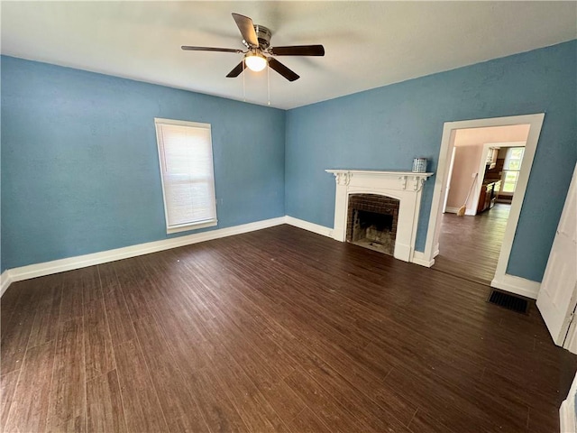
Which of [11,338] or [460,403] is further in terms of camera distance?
[11,338]

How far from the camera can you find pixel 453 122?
2.95 metres

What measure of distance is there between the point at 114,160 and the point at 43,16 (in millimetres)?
1751

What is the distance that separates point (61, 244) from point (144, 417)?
3.00 m

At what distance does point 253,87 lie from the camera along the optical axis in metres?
3.64

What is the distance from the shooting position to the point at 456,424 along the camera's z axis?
1350mm

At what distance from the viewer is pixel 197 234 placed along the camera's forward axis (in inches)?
172

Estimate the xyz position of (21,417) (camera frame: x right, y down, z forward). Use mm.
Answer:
(-1623, 1218, 1359)

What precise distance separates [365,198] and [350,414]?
10.6 feet

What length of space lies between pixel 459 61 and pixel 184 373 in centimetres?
420

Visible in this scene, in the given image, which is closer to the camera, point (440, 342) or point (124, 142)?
point (440, 342)

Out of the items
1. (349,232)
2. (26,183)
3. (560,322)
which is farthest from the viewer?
(349,232)

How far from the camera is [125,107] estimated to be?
130 inches

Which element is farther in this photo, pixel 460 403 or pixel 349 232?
pixel 349 232

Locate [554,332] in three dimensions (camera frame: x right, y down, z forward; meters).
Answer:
(2.37, 1.03, 1.99)

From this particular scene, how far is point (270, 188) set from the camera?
5.37 metres

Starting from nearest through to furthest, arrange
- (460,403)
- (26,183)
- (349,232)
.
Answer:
(460,403) → (26,183) → (349,232)

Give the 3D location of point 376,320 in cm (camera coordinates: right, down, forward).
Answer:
(88, 104, 223)

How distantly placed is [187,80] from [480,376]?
4.67 metres

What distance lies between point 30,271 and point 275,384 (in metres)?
3.63

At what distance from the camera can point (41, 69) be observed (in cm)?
274

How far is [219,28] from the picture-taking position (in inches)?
81.4

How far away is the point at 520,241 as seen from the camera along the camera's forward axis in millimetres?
2596
